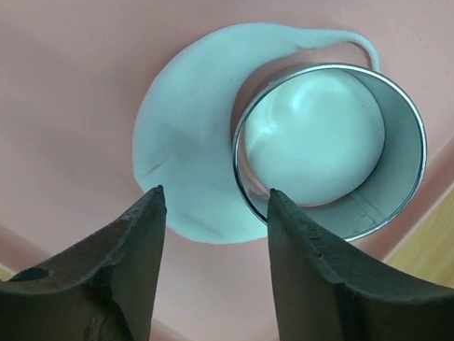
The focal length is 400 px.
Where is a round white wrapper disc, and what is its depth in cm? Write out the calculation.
Pixel: (322, 136)
Opposite edges: (258, 177), (374, 99)
Span in the image = √((374 - 258)² + (177 - 99)²) = 140 px
True span ≈ 5.9 cm
Depth = focal length × true span / span in the image = 400 × 5.9 / 140 = 16.9 cm
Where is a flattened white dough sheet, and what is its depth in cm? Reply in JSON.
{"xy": [190, 136], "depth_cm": 16.3}
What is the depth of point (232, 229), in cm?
17.7
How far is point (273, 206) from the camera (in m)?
0.125
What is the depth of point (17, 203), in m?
0.188
